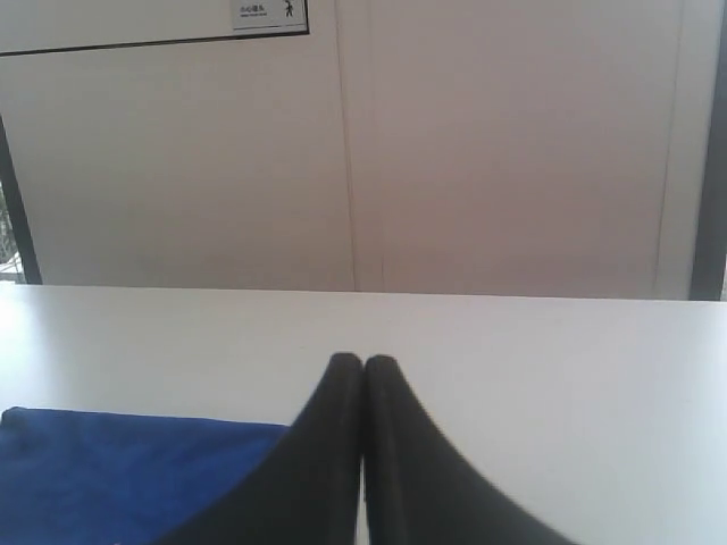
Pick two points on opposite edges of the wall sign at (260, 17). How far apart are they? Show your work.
True span ≈ 10.7 cm
Edge pixels: (232, 17), (307, 17)
Span in pixels = 307 - 232 = 75 px
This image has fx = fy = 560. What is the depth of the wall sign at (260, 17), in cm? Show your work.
Distance = focal length · true span / span in pixels = 560 · 10.7 / 75 = 79.9 cm
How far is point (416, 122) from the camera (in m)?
0.789
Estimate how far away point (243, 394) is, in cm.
54.9
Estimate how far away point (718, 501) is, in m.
0.387
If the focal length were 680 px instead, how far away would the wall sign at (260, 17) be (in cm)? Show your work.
Distance = focal length · true span / span in pixels = 680 · 10.7 / 75 = 97.0 cm
